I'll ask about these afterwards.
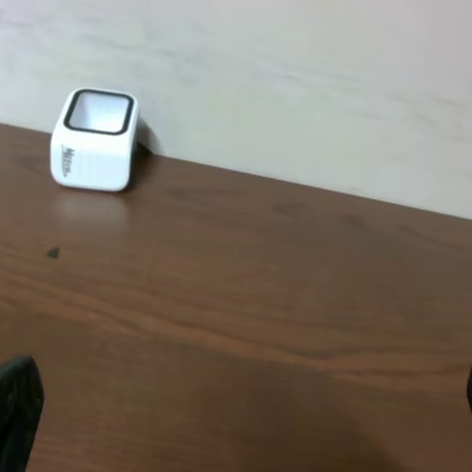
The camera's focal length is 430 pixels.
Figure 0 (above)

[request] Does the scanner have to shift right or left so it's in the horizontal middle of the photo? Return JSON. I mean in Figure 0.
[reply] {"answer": "right"}
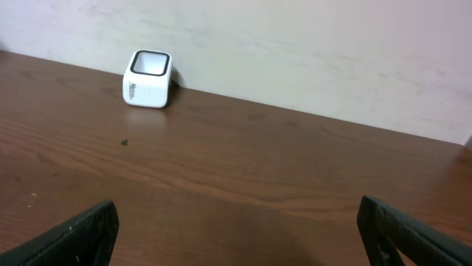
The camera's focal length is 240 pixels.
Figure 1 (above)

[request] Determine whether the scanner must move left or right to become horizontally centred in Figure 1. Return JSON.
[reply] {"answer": "right"}
